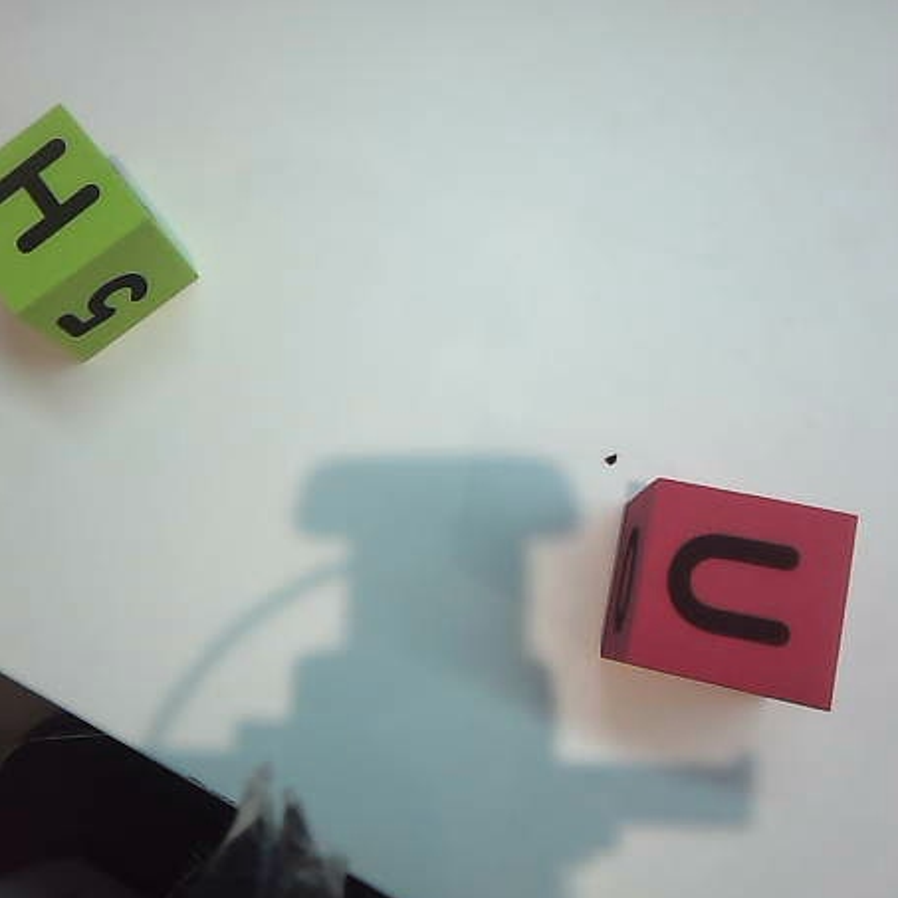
Input: Tell me how much farther the gripper must advance to line up with the red block at pixel [732, 579].
Options: 7.2 inches | 3.3 inches | 4.9 inches | 2.3 inches
Output: 4.9 inches
Input: Estimate the camera's range to the green block at pixel [58, 228].
Options: 5.8 inches | 38.7 inches | 20.5 inches | 10.9 inches
Output: 10.9 inches
Input: Gripper needs to face the green block at pixel [58, 228]. What's the shift across and up/down?
Options: 3.4 inches left, then 0.0 inches up | 3.4 inches right, then 0.0 inches up
Output: 3.4 inches left, then 0.0 inches up
Input: What's the lateral misalignment of the red block at pixel [732, 579] relative to the jaws?
Options: 4.1 inches left | 4.1 inches right
Output: 4.1 inches right
